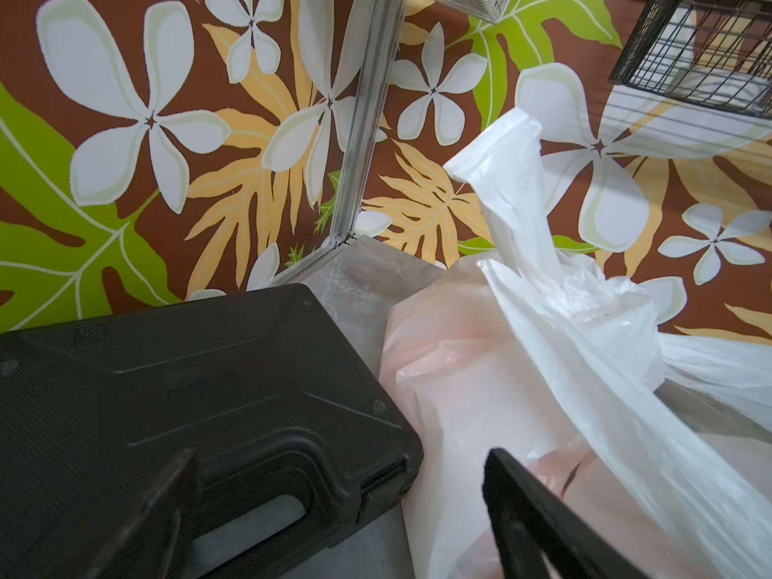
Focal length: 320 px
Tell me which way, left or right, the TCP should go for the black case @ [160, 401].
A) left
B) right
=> A) left
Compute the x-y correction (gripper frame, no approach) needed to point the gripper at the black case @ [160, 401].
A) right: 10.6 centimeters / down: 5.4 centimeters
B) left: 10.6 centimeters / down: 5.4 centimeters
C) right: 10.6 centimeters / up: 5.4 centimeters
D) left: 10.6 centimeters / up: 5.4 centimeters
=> B) left: 10.6 centimeters / down: 5.4 centimeters
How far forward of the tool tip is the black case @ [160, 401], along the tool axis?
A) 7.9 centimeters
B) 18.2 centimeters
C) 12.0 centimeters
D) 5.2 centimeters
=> A) 7.9 centimeters
